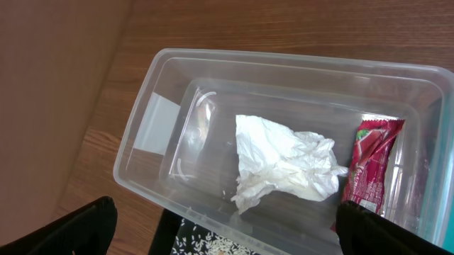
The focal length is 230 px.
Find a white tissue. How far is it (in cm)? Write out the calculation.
Location: (287, 163)
Endpoints: (239, 164), (346, 170)
Size in pixels = sqrt((346 - 239)^2 + (170 - 164)^2) = 107 px
Actual size ≈ 12.2 cm
Distance = focal length * actual size / size in pixels = 230 * 12.2 / 107 = 26.2 cm
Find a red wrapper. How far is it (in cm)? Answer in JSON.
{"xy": [377, 133], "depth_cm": 25.3}
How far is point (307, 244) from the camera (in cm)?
27.2
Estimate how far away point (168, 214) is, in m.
0.328
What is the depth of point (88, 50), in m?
0.483
